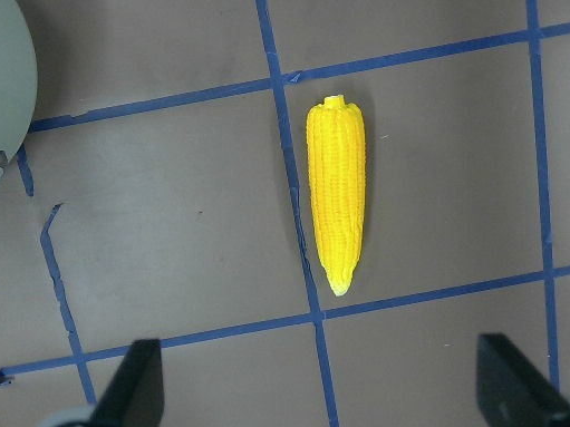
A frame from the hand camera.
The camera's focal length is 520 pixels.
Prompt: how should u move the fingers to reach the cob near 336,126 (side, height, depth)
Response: 3.5 cm right, 5.9 cm up and 28.8 cm forward

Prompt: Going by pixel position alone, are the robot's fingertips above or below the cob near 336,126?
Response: below

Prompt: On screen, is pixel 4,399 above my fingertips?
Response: no

